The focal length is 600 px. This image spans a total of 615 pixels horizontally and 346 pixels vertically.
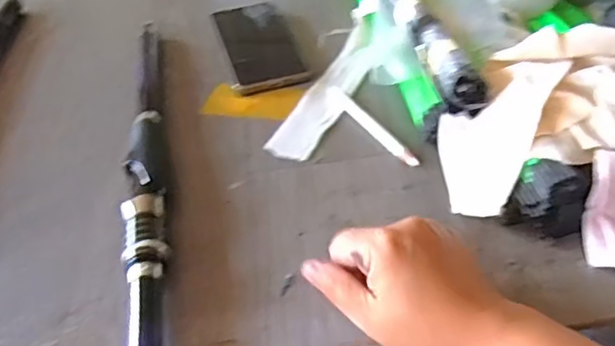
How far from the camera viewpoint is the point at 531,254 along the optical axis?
0.390 meters

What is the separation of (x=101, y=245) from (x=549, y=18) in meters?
0.457

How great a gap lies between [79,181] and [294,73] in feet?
0.724

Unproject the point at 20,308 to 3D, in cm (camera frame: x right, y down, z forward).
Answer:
(-18.8, 9.0, 40.8)

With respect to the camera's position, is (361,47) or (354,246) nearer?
(354,246)

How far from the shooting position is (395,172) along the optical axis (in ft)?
1.541

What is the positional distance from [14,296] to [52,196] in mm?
98

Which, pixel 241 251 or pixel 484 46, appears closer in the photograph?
pixel 241 251

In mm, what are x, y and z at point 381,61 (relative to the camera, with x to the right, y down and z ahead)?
(71, -104, 561)

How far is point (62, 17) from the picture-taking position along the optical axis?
73.8 cm

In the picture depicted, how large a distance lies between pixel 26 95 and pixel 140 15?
0.191 m

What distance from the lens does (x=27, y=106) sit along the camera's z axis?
1.938 ft

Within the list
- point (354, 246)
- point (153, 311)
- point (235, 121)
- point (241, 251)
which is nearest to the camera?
point (354, 246)

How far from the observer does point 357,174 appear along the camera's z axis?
47.5 centimetres

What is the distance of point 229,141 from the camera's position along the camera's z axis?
0.522m

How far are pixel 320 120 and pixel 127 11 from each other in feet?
1.148

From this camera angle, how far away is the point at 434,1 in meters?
0.583

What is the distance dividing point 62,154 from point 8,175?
45mm

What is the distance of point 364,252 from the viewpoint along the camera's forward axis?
0.330 meters

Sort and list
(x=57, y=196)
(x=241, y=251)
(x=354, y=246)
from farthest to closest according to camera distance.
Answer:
1. (x=57, y=196)
2. (x=241, y=251)
3. (x=354, y=246)

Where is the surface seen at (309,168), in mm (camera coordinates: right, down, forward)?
(3, -3, 485)

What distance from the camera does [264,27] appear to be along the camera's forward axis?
2.122ft

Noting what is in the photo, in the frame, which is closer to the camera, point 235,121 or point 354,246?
point 354,246
